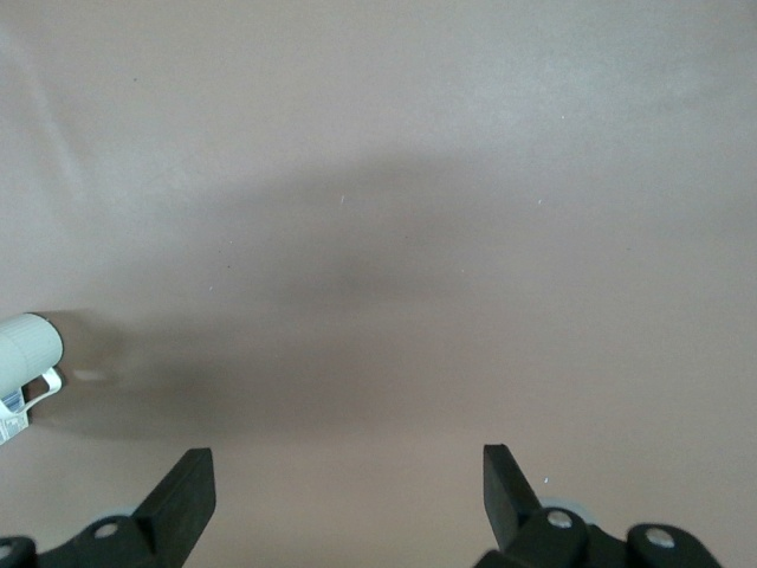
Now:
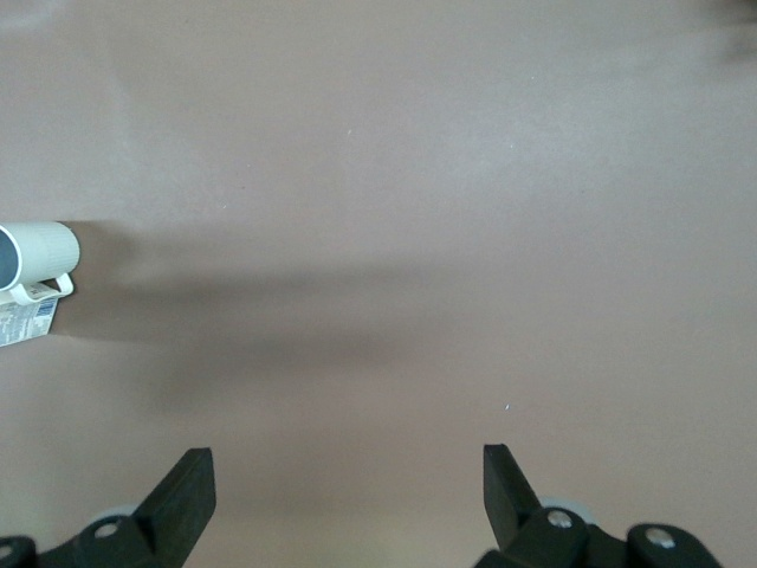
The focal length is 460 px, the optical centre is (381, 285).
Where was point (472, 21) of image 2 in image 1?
[484, 51]
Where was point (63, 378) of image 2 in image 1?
[70, 466]
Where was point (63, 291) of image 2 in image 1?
[51, 389]
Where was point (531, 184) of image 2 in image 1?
[568, 243]
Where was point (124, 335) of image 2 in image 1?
[125, 423]
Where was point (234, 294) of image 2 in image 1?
[236, 378]
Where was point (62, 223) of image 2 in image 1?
[35, 313]
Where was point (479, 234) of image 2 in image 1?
[508, 304]
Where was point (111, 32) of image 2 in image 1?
[49, 98]
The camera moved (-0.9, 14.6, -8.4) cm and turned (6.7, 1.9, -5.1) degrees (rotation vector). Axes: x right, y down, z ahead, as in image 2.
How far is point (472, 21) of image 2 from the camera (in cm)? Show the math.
Match in image 1: (484, 51)
Lens distortion: small
Without the rotation = (484, 51) rotated by (-6.7, -1.9, 5.1) degrees = (480, 125)
Disparity in y = 125 - 21 = 104 px
Pixels from centre = 125 - 285 = -160 px
Depth = (focal length * move down - pixels from centre * move ahead) / disparity = (460 * 14.6 - (-160) * (-8.4)) / 104 = (6716 - 1344) / 104 = 5372 / 104 = 51.7 cm
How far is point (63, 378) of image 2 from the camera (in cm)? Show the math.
Match in image 1: (70, 466)
Lens distortion: small
Without the rotation = (70, 466) rotated by (-6.7, -1.9, 5.1) degrees = (11, 505)
Disparity in y = 505 - 378 = 127 px
Pixels from centre = 505 - 285 = 220 px
Depth = (focal length * move down - pixels from centre * move ahead) / disparity = (460 * 14.6 - 220 * (-8.4)) / 127 = (6716 - (-1848)) / 127 = 8564 / 127 = 67.4 cm
